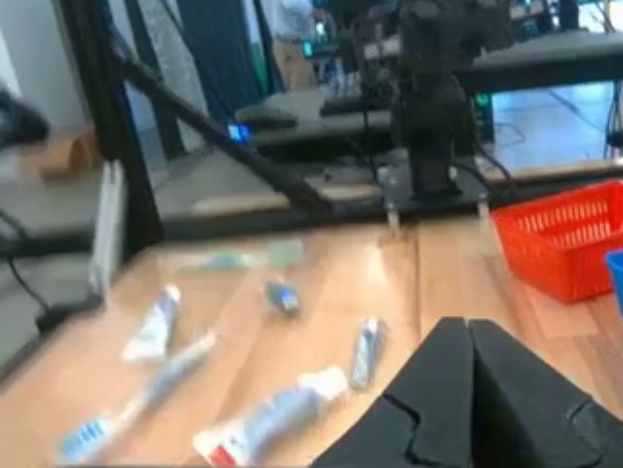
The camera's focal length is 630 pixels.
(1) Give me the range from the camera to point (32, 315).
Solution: 66.8 centimeters
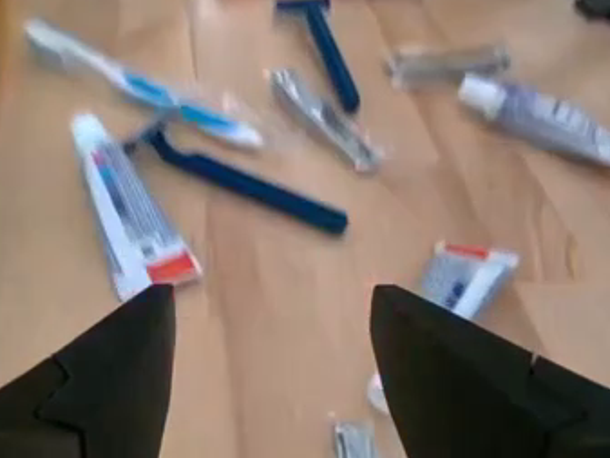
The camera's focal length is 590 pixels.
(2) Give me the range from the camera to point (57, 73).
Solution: 32.5 centimeters
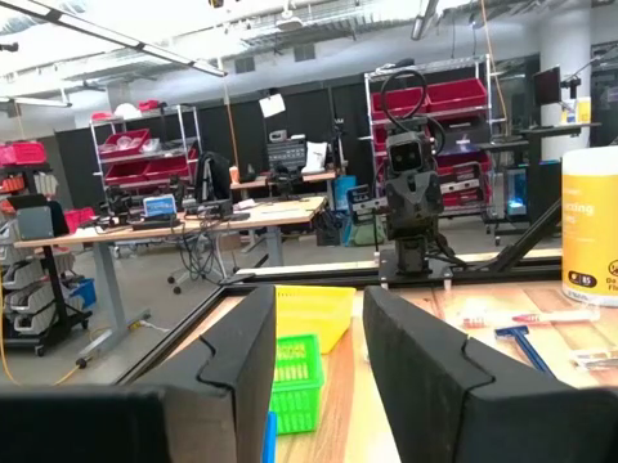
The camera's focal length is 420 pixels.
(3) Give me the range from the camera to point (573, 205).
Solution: 60.6 centimeters
